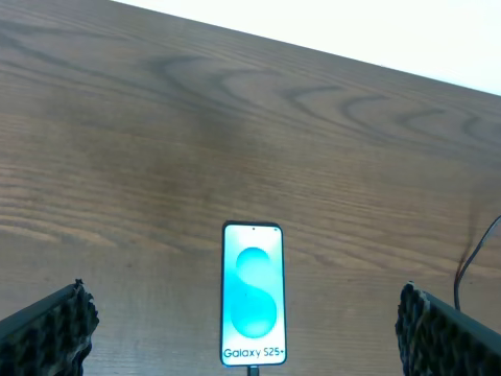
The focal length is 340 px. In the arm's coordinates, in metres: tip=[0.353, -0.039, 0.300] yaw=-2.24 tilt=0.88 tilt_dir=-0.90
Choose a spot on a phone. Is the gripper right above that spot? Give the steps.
Phone: pixel (253, 329)
Spot straight below the gripper: (172, 321)
Gap right in the image ~ 0.090 m
Gap up in the image ~ -0.007 m
Image right, in the arm's axes = (cos(yaw), sin(yaw)) = (cos(-2.24), sin(-2.24)) = (-0.620, -0.784)
Image up, in the arm's axes = (-sin(yaw), cos(yaw)) = (0.784, -0.620)
Move = gap right * image right + gap up * image up = 0.090 * (-0.620, -0.784) + (-0.007) * (0.784, -0.620) = (-0.061, -0.066) m
Target = tip + move = (0.353, -0.039) + (-0.061, -0.066) = (0.292, -0.105) m
Distance to move = sqrt((-0.061)**2 + (-0.066)**2) = 0.090 m
Lined up (within 0.02 m)? 0.090 >= 0.02, so no
